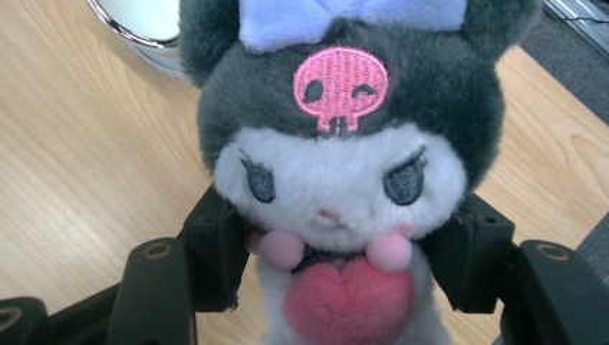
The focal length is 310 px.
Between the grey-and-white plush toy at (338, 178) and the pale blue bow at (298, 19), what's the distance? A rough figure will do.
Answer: About 33 millimeters
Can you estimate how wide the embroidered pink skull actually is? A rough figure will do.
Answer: About 16 millimeters
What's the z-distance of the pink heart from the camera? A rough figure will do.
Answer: About 70 millimeters
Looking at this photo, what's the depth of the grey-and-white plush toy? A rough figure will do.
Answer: About 67 millimeters
